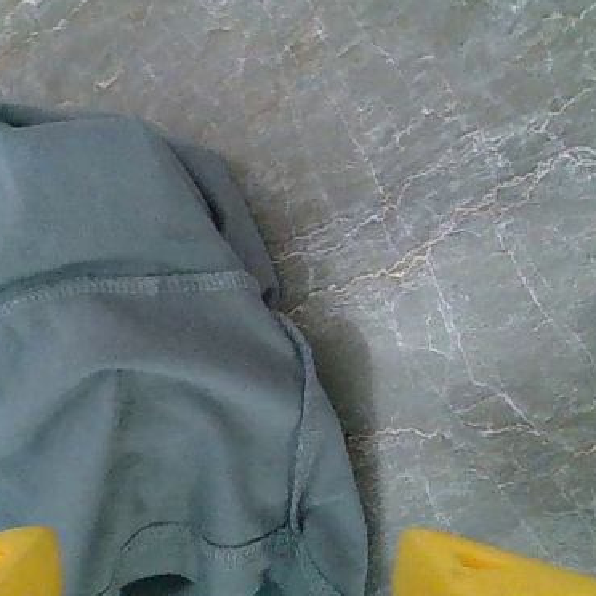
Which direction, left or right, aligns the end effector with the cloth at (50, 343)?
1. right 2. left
2
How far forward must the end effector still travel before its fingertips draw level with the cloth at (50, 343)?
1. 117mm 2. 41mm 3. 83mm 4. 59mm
3
